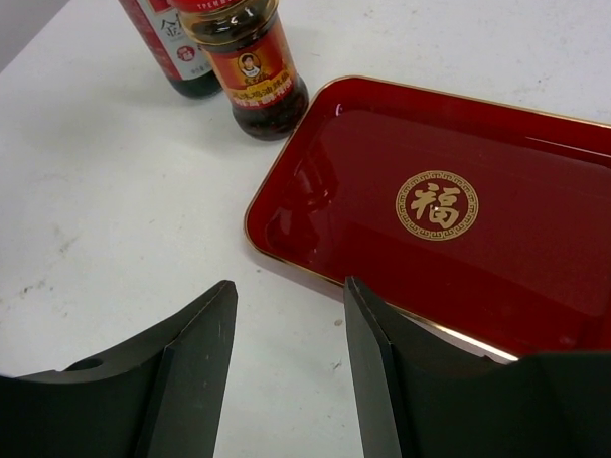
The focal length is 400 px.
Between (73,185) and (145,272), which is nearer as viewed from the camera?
(145,272)

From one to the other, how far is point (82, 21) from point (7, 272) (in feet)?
1.119

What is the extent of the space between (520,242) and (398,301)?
0.286 feet

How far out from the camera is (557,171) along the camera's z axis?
26.8 cm

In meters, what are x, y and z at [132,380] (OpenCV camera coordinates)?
(-0.027, 0.024, 0.061)

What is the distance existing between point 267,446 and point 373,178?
0.195m

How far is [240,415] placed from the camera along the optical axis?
9.77 inches

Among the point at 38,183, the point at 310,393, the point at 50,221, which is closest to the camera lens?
the point at 310,393

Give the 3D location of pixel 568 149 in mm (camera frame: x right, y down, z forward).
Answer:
(180, -55, 271)

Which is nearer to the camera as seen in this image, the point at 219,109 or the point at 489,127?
the point at 489,127

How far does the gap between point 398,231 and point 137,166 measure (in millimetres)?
244

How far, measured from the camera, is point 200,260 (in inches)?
12.02

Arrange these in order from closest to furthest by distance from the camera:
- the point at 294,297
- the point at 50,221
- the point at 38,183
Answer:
the point at 294,297, the point at 50,221, the point at 38,183

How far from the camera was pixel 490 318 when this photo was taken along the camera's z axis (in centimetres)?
23.7

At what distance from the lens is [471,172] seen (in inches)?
11.11

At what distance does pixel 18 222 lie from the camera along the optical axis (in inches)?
14.59

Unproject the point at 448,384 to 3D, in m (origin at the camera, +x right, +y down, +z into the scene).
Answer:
(0.016, 0.017, 0.044)

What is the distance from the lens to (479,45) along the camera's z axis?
33.4cm

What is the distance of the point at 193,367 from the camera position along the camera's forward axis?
91 mm

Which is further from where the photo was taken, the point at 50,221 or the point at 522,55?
the point at 50,221

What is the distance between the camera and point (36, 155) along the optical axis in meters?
0.408

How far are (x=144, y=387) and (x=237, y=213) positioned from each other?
257 millimetres

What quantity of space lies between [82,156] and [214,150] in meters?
0.147
